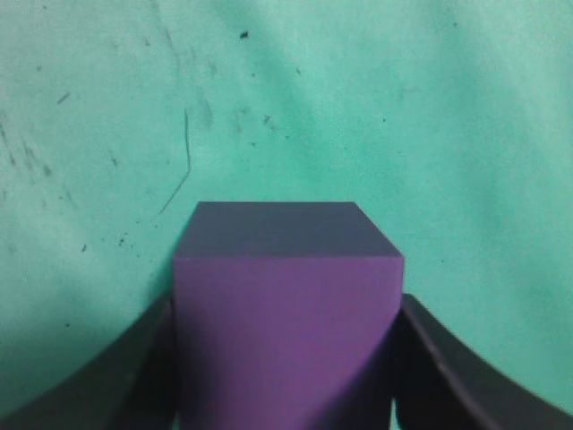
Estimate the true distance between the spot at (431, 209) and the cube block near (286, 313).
approximately 8.3 cm
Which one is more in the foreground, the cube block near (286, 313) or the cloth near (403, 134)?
the cube block
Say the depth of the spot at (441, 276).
approximately 16.8 cm
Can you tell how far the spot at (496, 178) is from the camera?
approximately 16.1 cm
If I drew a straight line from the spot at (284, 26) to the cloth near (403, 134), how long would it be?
approximately 5.4 cm
